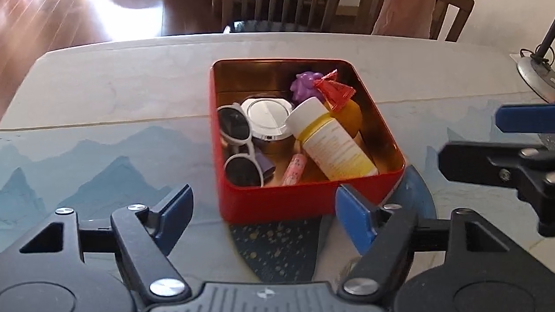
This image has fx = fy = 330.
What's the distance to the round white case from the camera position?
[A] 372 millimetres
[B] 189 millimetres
A
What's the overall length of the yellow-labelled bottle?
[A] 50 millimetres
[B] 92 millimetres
B
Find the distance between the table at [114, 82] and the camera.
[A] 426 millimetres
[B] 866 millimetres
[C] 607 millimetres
A
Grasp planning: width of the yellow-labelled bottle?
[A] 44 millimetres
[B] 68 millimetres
A
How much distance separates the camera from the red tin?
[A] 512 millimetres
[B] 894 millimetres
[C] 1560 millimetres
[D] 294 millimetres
D
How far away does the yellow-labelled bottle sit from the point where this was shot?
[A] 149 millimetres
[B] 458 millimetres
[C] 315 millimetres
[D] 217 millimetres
C
